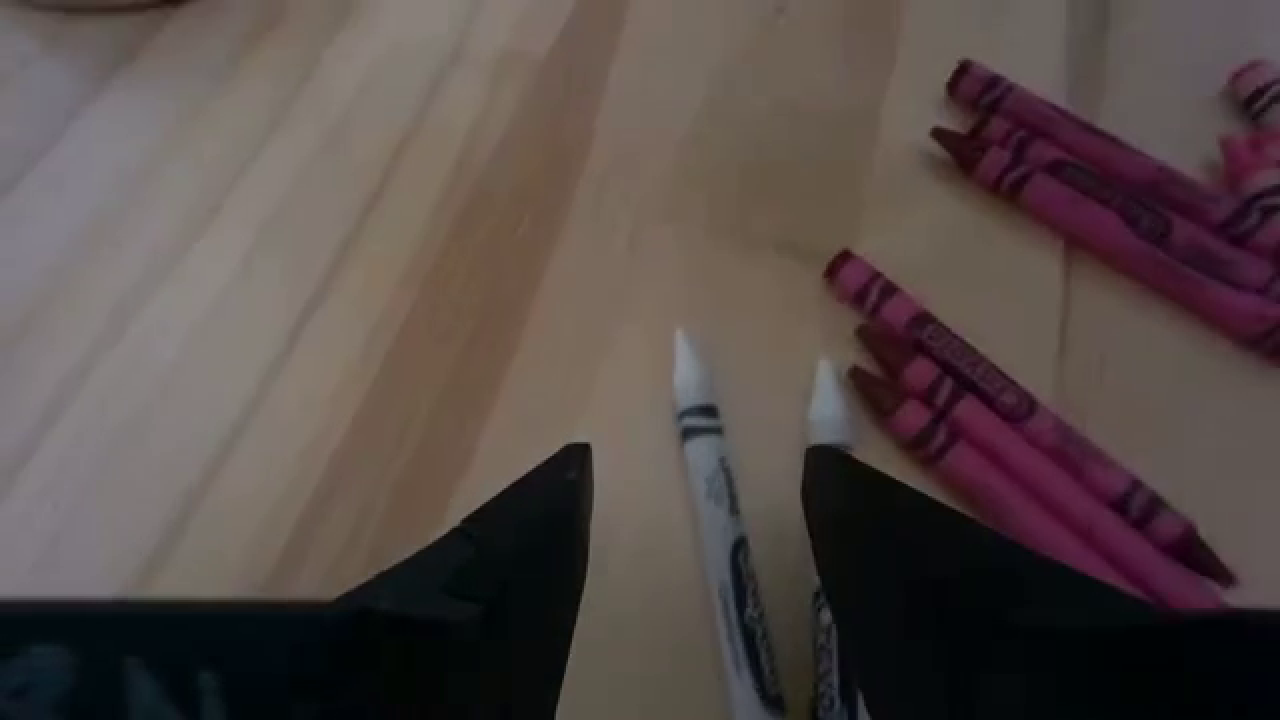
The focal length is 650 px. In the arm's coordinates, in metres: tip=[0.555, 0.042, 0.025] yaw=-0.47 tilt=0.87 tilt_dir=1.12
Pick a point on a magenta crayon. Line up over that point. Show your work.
Magenta crayon: pixel (861, 283)
Where the gripper would land: (700, 510)
Offset right in the picture ≈ 0.036 m
Offset up in the picture ≈ 0.046 m
Picture right, in the arm's axes = (cos(yaw), sin(yaw)) = (cos(-0.47), sin(-0.47)) = (0.892, -0.453)
Picture up, in the arm's axes = (-sin(yaw), cos(yaw)) = (0.453, 0.892)
Move = offset right * picture right + offset up * picture up = 0.036 * (0.892, -0.453) + 0.046 * (0.453, 0.892) = (0.053, 0.025) m
Goal = tip + move = (0.555, 0.042) + (0.053, 0.025) = (0.608, 0.067) m
Length of the move = sqrt(0.053^2 + 0.025^2) = 0.059 m
Lined up already (within 0.02 m)? 0.059 >= 0.02, so no
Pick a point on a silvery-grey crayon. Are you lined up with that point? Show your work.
Silvery-grey crayon: pixel (753, 681)
Where the gripper would land: (700, 510)
Offset right in the picture ≈ 0.007 m
Offset up in the picture ≈ -0.030 m
Picture right, in the arm's axes = (cos(yaw), sin(yaw)) = (cos(-0.47), sin(-0.47)) = (0.892, -0.453)
Picture up, in the arm's axes = (-sin(yaw), cos(yaw)) = (0.453, 0.892)
Move = offset right * picture right + offset up * picture up = 0.007 * (0.892, -0.453) + (-0.030) * (0.453, 0.892) = (-0.007, -0.030) m
Goal = tip + move = (0.555, 0.042) + (-0.007, -0.030) = (0.548, 0.012) m
Length of the move = sqrt((-0.007)^2 + (-0.030)^2) = 0.031 m
Lined up (within 0.02 m)? 0.031 >= 0.02, so no
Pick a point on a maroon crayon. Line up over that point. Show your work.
Maroon crayon: pixel (1109, 221)
Where the gripper would land: (700, 510)
Offset right in the picture ≈ 0.093 m
Offset up in the picture ≈ 0.061 m
Picture right, in the arm's axes = (cos(yaw), sin(yaw)) = (cos(-0.47), sin(-0.47)) = (0.892, -0.453)
Picture up, in the arm's axes = (-sin(yaw), cos(yaw)) = (0.453, 0.892)
Move = offset right * picture right + offset up * picture up = 0.093 * (0.892, -0.453) + 0.061 * (0.453, 0.892) = (0.111, 0.012) m
Goal = tip + move = (0.555, 0.042) + (0.111, 0.012) = (0.666, 0.054) m
Length of the move = sqrt(0.111^2 + 0.012^2) = 0.112 m
Lined up already (within 0.02 m)? 0.112 >= 0.02, so no
